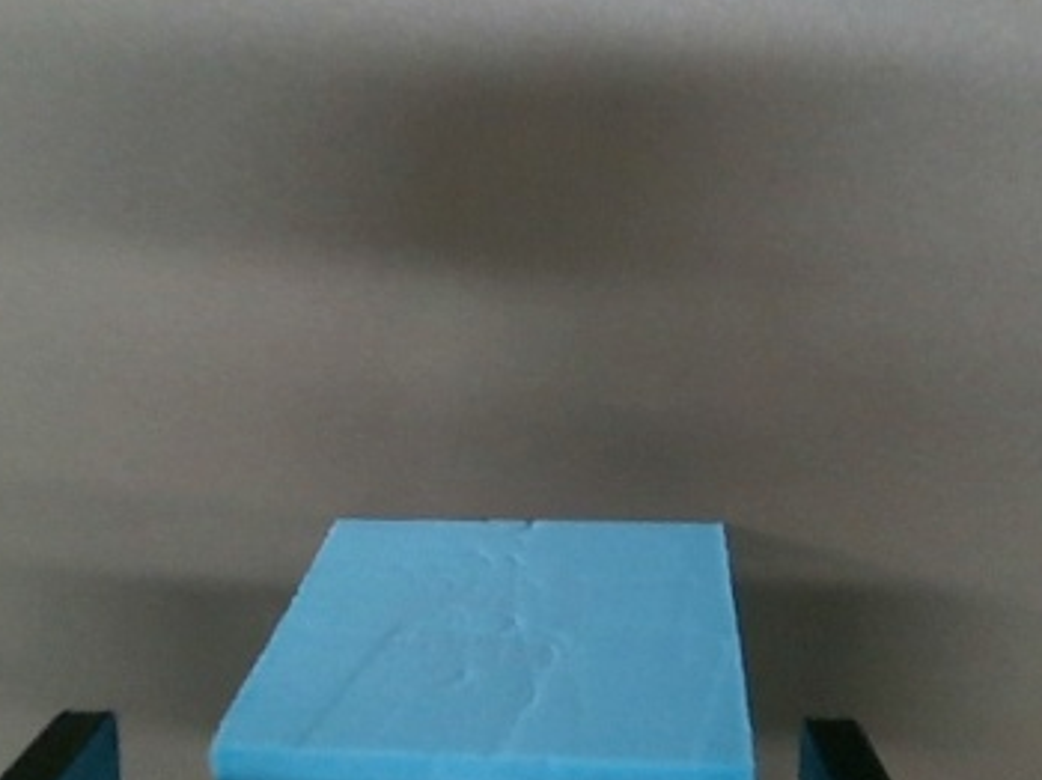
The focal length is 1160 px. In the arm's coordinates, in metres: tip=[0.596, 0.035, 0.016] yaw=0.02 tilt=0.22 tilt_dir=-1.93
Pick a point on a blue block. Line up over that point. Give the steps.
Blue block: at (483, 751)
Going straight down, the gripper lands at: (463, 740)
Gap right in the image ≈ 0.006 m
Gap up in the image ≈ 0.018 m
Image right, in the arm's axes = (cos(yaw), sin(yaw)) = (cos(0.02), sin(0.02)) = (1.000, 0.020)
Image up, in the arm's axes = (-sin(yaw), cos(yaw)) = (-0.020, 1.000)
Move = gap right × image right + gap up × image up = 0.006 × (1.000, 0.020) + 0.018 × (-0.020, 1.000) = (0.006, 0.018) m
Goal = tip + move = (0.596, 0.035) + (0.006, 0.018) = (0.602, 0.053) m
Distance to move = √(0.006² + 0.018²) = 0.019 m
Already lined up (within 0.02 m)? 0.019 < 0.02, so yes
